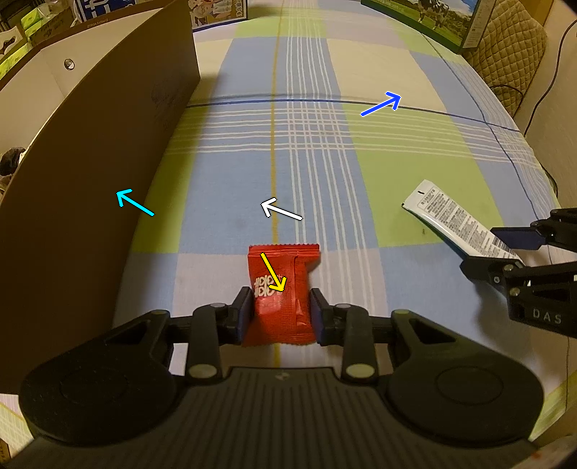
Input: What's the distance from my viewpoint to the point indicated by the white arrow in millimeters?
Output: Approx. 197 mm
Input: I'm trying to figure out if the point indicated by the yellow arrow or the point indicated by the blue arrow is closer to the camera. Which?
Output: The point indicated by the yellow arrow
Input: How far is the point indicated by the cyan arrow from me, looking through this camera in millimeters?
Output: Approx. 155 mm
